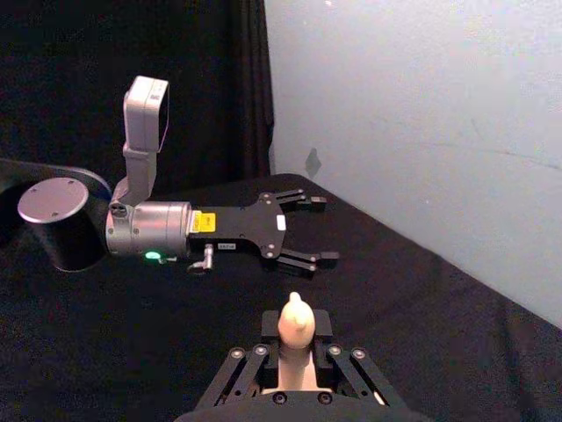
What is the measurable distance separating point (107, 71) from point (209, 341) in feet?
2.257

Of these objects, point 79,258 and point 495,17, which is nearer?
point 79,258

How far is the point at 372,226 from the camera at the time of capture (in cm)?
62.2

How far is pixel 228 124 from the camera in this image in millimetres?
955

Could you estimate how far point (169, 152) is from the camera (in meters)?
0.914

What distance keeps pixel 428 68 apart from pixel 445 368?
0.388 m

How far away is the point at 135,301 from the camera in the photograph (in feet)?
1.478

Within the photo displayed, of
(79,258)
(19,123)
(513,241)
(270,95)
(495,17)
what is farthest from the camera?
(270,95)

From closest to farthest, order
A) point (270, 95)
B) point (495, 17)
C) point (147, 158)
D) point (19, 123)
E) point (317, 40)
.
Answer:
point (147, 158) → point (495, 17) → point (317, 40) → point (19, 123) → point (270, 95)

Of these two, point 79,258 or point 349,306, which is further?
point 349,306

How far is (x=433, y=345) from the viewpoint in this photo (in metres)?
0.380

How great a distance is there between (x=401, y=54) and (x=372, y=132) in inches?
5.34

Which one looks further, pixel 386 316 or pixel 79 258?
pixel 386 316

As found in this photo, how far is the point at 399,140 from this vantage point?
560 millimetres

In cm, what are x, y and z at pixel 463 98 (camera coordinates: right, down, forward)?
(24.0, -14.7, 44.6)

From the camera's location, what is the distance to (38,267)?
51.7 cm

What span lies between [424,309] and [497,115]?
251 millimetres

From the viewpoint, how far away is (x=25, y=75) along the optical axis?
72.6 cm

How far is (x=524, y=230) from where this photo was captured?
0.413 metres

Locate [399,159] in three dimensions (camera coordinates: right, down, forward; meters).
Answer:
(0.199, -0.085, 0.571)

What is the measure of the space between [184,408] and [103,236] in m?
0.177

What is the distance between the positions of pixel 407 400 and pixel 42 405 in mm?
339

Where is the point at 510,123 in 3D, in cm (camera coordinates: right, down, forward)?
(27.1, -10.3, 40.1)
